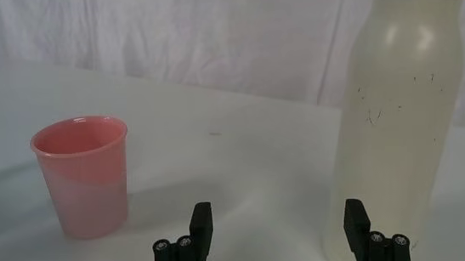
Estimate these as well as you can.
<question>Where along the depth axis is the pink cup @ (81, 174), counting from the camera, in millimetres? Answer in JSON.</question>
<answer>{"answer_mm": 241}</answer>
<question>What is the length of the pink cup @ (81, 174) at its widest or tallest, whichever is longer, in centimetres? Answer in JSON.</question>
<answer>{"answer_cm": 9.9}</answer>
